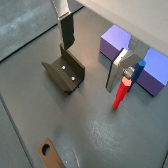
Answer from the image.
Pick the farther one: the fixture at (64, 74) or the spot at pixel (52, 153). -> That would be the fixture at (64, 74).
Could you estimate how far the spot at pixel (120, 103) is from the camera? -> Close to 32.1cm.
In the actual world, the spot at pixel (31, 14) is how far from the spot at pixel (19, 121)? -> About 33.9cm apart.
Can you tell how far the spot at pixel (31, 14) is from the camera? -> About 43.7cm.
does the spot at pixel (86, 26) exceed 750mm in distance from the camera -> no
